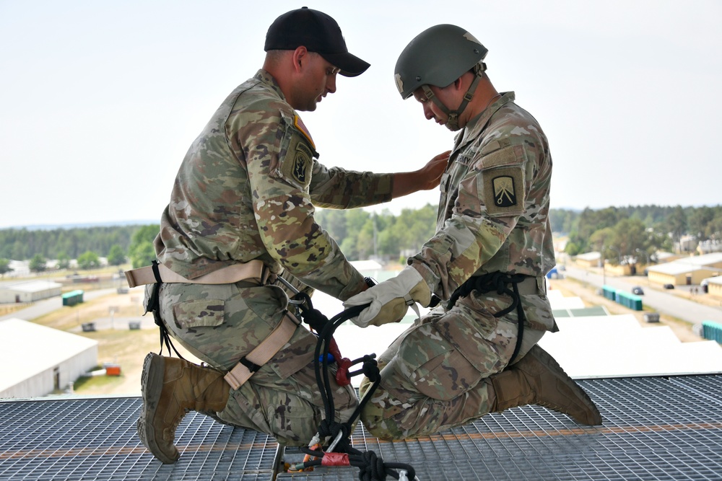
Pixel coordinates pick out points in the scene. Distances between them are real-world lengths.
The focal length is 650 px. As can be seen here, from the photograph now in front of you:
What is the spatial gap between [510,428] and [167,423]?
4.32 feet

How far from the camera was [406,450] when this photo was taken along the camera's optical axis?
2379 mm

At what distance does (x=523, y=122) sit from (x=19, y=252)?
47986 mm

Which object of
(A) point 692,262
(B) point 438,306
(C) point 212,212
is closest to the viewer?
(C) point 212,212

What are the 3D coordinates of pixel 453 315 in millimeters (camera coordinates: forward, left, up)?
(2547, -363, -294)

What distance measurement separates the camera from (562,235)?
3969 centimetres

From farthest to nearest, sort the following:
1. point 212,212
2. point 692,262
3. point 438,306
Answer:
point 692,262 > point 438,306 > point 212,212

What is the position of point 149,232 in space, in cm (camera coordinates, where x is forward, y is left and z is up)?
(4278, 1389, 52)

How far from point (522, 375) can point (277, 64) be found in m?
1.54

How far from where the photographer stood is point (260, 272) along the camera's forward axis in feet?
7.60

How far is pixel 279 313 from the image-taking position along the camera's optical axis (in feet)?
7.81

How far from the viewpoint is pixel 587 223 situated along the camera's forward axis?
4272 cm

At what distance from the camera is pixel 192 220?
2.28 metres

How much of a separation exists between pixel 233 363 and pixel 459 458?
34.1 inches

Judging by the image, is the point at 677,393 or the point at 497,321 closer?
the point at 497,321

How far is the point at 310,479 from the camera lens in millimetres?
2107

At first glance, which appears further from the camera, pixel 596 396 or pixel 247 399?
pixel 596 396

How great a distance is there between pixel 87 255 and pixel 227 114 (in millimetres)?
48094

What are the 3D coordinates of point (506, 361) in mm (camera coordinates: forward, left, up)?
(2498, -559, -466)

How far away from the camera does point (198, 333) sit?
229 cm

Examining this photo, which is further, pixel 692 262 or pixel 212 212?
pixel 692 262

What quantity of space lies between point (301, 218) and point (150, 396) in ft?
2.61

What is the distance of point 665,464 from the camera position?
2.17 meters
